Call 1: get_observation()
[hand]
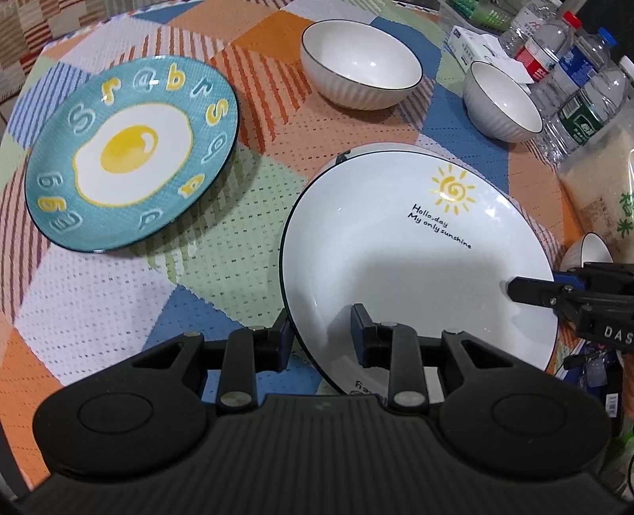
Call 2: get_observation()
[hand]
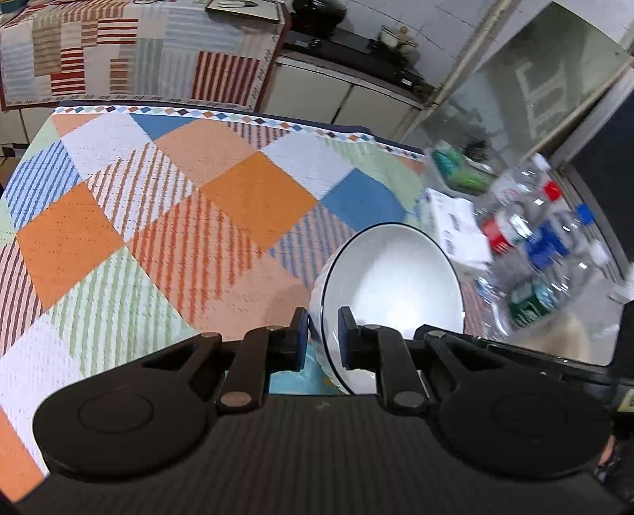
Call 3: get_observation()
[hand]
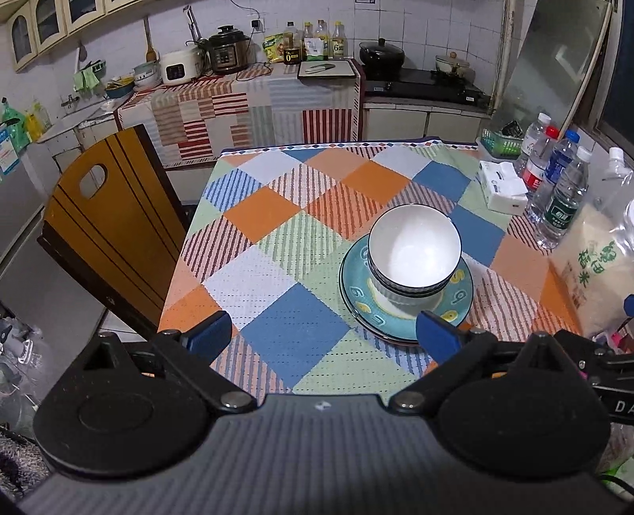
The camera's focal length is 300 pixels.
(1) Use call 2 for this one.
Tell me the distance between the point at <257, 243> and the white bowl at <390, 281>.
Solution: 19.7 cm
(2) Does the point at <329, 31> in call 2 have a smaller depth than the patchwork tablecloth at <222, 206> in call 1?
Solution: No
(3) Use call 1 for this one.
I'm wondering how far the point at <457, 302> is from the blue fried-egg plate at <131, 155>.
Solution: 28.4 cm
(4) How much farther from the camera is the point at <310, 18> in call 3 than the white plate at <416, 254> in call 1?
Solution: 116.8 cm
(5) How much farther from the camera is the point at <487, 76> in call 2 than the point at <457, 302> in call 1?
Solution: 65.0 cm
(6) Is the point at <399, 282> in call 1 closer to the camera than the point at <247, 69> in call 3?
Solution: Yes
